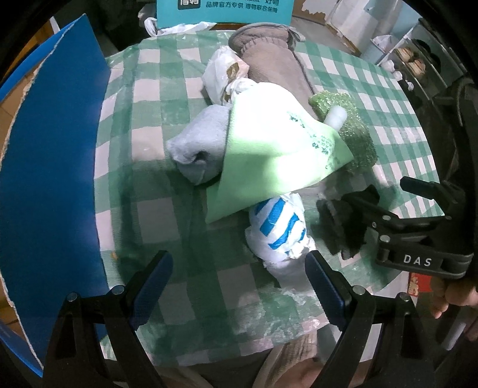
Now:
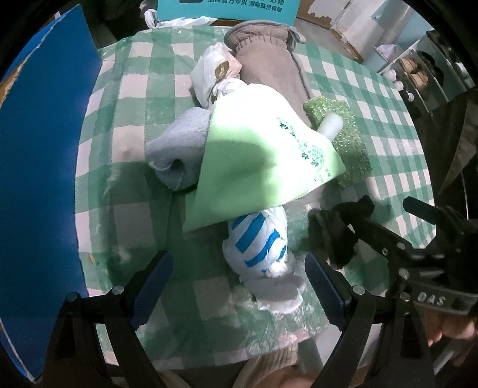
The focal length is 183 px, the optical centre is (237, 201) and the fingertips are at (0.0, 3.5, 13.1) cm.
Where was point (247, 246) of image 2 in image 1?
[270, 230]
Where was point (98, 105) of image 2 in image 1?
[113, 109]
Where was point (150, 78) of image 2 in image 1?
[162, 82]
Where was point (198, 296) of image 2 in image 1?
[223, 285]
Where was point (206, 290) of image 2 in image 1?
[230, 279]
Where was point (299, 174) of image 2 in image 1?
[311, 162]
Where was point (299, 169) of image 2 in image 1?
[311, 157]
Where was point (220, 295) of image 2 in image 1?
[243, 283]
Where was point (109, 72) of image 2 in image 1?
[119, 79]
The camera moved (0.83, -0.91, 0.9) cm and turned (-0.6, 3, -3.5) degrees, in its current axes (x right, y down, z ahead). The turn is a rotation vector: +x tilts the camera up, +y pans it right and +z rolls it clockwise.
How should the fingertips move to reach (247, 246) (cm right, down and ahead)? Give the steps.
In image 1: (270, 230)
Lens distortion: too large to triangulate
Estimated depth ~ 10.7 cm
Right of the camera = (x - centre x) * depth / focal length = (247 - 237) * 10.7 / 183 = 0.6 cm
Down from the camera = (y - centre y) * depth / focal length = (246 - 201) * 10.7 / 183 = 2.6 cm
Offset = (right, down, depth) - fingertips = (0.6, 2.6, 10.7) - (0.0, 3.5, 13.1) = (0.6, -0.9, -2.4) cm
Would the fingertips close on that exact spot? maybe
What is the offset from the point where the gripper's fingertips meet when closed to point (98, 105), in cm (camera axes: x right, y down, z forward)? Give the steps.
In image 1: (113, 109)
Lens distortion: too large to triangulate
Estimated depth ~ 13.1 cm
Right of the camera ~ -14.7 cm
Down from the camera ~ -10.1 cm
Offset = (right, down, depth) - fingertips = (-14.7, -10.1, 13.1) - (0.0, 3.5, 13.1) = (-14.7, -13.6, 0.0) cm
Would the fingertips close on that exact spot? no
